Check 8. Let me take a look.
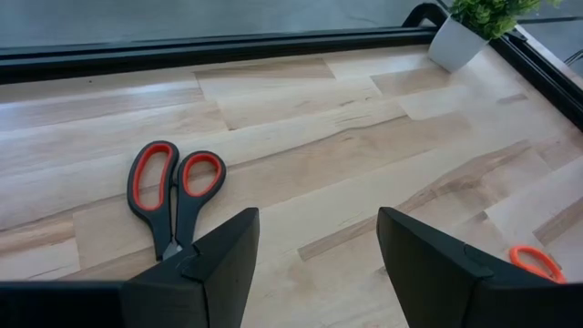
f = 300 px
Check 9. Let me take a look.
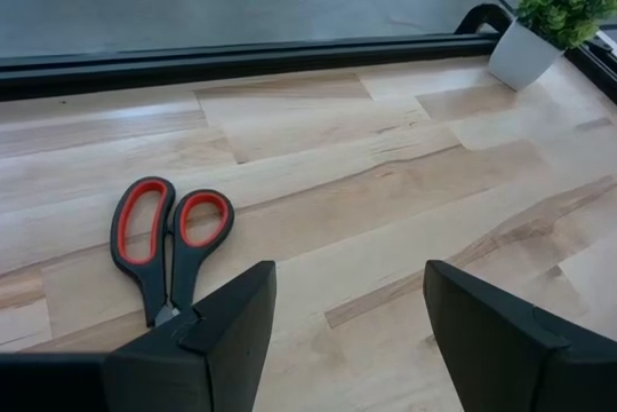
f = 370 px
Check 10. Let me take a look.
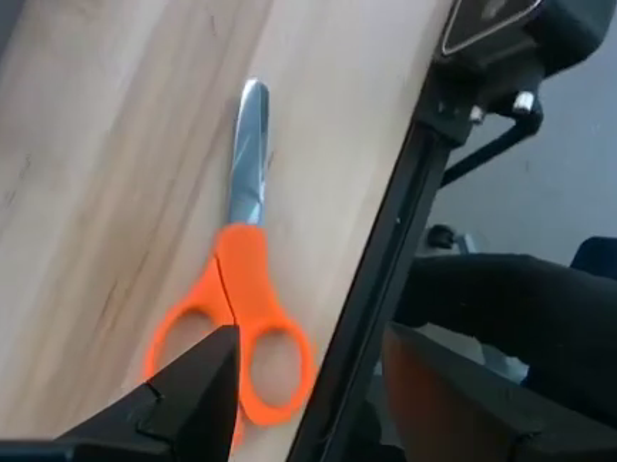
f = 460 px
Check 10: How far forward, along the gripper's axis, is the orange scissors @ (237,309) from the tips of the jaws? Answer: 4.5 centimeters.
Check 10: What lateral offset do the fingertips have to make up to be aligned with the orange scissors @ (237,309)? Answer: 2.2 centimeters left.
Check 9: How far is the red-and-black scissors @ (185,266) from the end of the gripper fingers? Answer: 15.4 centimeters.
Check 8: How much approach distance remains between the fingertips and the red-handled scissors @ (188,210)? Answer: 10.8 centimeters.
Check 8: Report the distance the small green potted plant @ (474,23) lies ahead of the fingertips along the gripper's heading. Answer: 36.2 centimeters.
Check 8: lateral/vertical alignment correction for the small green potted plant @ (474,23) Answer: 24.4 centimeters right and 10.5 centimeters up.
